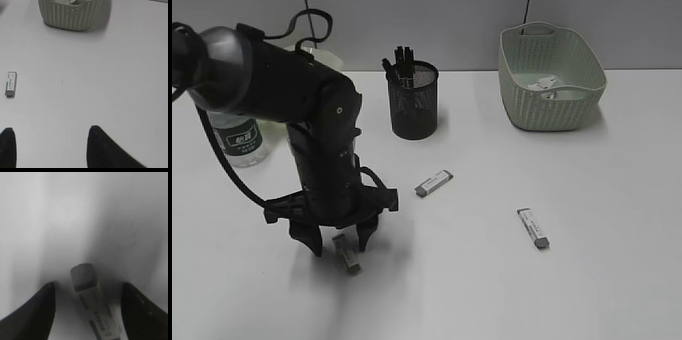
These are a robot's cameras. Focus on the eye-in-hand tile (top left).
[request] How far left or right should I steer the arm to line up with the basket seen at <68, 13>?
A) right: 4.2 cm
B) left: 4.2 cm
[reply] A)
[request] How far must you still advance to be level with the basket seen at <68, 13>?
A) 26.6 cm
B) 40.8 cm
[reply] B)
